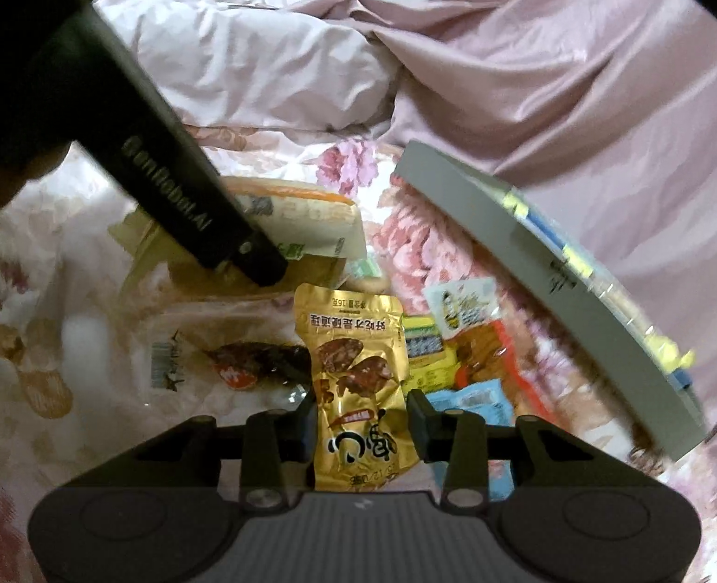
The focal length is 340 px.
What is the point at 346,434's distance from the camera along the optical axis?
12.0 centimetres

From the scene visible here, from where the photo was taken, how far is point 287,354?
186 mm

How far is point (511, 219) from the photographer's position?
0.749 feet

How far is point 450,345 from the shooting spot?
0.729ft

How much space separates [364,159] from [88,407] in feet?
1.192

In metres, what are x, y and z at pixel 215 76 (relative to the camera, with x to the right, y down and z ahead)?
(-0.158, -0.241, 0.303)

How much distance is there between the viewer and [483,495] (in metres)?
0.052

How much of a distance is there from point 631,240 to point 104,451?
0.626 meters

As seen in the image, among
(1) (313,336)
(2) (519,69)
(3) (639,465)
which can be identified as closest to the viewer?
(1) (313,336)

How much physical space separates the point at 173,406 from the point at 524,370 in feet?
0.787

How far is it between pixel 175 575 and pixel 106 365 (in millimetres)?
132

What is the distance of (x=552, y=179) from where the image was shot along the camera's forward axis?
0.501m

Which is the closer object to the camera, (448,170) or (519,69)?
(448,170)

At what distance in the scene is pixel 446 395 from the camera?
0.197 metres

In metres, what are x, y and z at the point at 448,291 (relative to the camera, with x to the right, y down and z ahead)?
(0.062, 0.000, 0.234)

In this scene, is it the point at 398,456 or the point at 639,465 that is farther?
the point at 639,465

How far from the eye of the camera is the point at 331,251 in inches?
6.90

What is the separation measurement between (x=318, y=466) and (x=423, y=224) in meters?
0.253

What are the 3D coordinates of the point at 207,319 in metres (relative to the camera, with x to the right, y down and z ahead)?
(-0.083, 0.014, 0.176)

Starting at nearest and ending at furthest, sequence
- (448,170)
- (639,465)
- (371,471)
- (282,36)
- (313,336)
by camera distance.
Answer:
(371,471) < (313,336) < (639,465) < (448,170) < (282,36)

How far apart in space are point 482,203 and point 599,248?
35.4cm

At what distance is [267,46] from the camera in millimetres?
318

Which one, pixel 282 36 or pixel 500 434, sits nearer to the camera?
pixel 500 434
